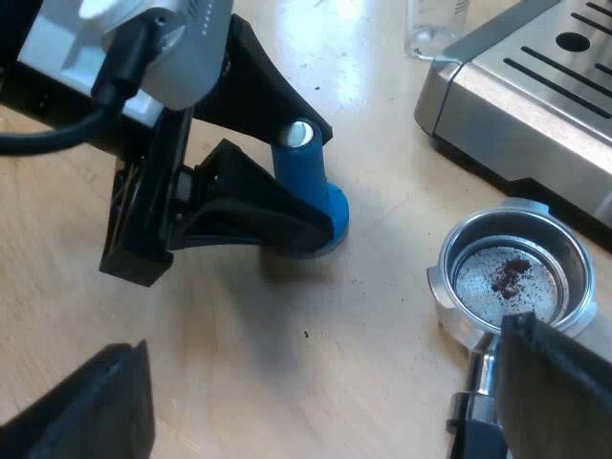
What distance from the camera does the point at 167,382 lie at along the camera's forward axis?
0.925 ft

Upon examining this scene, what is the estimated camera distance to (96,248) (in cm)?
33.3

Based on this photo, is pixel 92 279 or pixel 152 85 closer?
pixel 152 85

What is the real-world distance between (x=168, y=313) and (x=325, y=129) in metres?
0.126

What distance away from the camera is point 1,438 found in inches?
2.85

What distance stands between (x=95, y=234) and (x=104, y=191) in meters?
0.033

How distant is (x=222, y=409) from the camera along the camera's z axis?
273 mm

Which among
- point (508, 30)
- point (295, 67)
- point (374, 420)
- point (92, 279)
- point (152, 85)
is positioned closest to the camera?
point (152, 85)

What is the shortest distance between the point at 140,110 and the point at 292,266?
0.425 feet

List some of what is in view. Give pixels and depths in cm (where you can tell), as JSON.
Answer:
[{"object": "metal holder", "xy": [512, 277], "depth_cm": 25.4}, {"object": "espresso machine", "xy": [536, 105], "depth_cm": 30.4}, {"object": "tamper", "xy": [307, 181], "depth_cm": 29.1}, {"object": "measuring glass", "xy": [435, 24]}]

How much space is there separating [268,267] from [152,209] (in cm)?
11.9

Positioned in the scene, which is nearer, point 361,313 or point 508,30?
point 361,313

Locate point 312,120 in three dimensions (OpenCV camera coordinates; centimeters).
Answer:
(-0.1, -6.0, 29.2)

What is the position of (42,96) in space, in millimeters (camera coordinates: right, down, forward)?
(-96, -51, 208)

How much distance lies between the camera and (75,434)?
7.7 cm

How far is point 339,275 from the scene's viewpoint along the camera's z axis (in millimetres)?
314

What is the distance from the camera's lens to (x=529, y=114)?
0.303 meters

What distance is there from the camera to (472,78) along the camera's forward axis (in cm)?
32.1
